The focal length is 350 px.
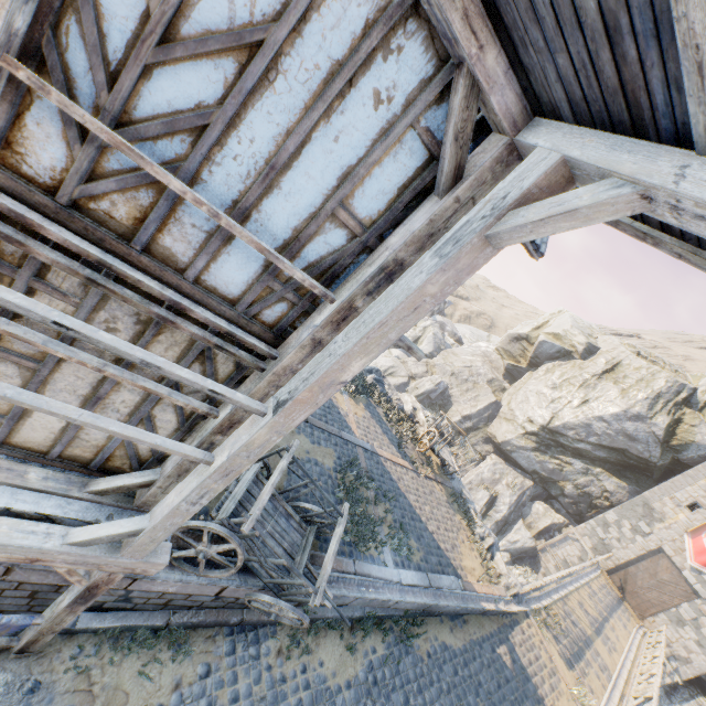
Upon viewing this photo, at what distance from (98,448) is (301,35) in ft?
15.3

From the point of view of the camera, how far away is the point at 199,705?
6.10 metres

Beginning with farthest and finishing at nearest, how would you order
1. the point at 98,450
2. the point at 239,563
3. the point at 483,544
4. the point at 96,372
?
the point at 483,544, the point at 239,563, the point at 98,450, the point at 96,372

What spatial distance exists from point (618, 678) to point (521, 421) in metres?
18.9

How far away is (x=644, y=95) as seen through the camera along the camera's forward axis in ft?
5.41

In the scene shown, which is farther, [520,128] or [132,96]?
[520,128]

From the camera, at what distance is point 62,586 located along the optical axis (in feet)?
16.9

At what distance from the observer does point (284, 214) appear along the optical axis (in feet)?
9.80

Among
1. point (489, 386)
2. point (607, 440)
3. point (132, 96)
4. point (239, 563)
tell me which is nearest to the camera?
point (132, 96)

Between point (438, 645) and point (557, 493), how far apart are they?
24.8 metres

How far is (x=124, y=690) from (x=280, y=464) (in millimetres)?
4385

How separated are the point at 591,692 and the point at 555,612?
2.42m

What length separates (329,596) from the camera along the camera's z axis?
6.82 m

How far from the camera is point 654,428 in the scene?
2662cm

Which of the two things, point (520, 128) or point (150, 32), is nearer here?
point (150, 32)

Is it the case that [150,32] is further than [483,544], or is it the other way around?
[483,544]

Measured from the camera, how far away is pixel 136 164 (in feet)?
8.39

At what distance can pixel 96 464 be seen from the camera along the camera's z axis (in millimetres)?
4375

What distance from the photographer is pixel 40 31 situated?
203cm

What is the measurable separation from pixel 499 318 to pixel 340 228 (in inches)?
2745

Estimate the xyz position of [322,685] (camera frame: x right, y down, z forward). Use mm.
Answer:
(-635, 6960, 7387)

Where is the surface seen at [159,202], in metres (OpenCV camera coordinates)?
(-1.48, -1.15, 2.71)

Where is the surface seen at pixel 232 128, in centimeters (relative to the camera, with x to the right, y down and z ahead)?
(-87, -161, 254)
